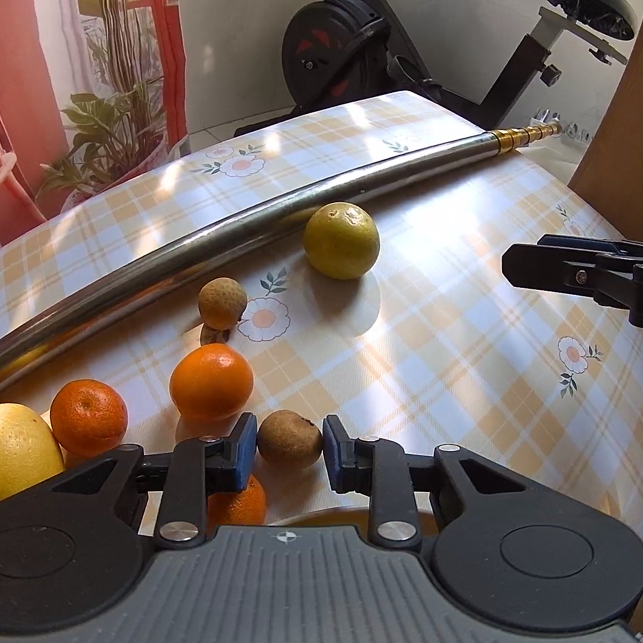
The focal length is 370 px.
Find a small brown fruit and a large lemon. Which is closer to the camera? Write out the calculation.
Small brown fruit: at (287, 440), depth ≈ 13.6 cm
Large lemon: at (342, 237), depth ≈ 20.1 cm
Comparison: 13.6 < 20.1
Closer to the camera: small brown fruit
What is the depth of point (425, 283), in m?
0.231
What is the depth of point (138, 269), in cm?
19.4
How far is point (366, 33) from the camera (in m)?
0.729
